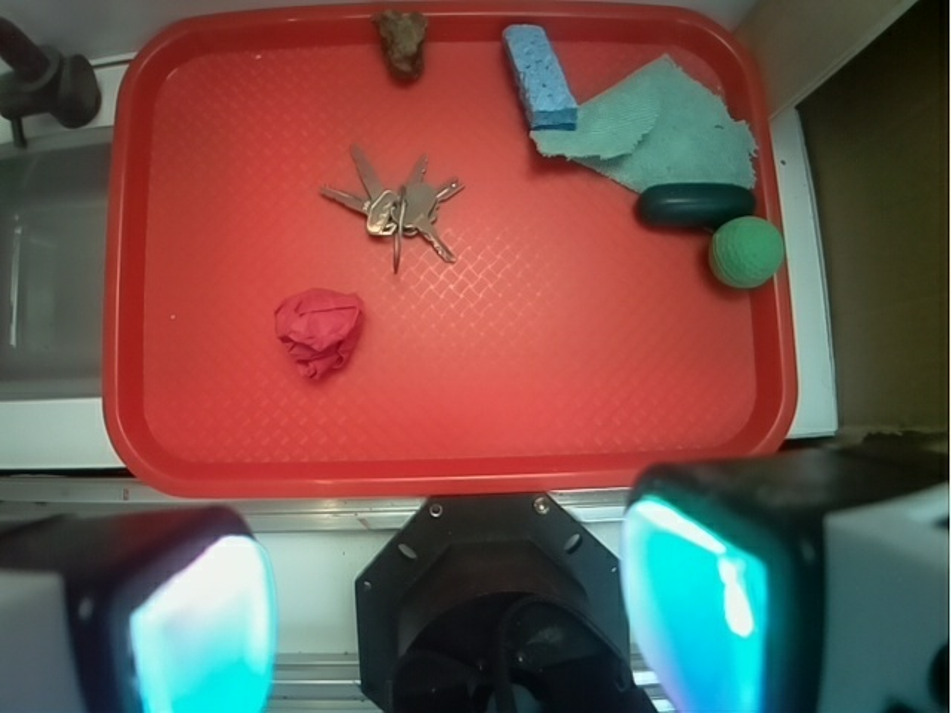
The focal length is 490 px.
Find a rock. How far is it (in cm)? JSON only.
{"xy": [400, 40], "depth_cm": 28.8}
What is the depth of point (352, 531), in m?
0.287
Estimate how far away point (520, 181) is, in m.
0.299
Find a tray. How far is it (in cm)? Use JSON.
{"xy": [596, 388], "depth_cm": 28.9}
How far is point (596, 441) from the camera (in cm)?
28.7
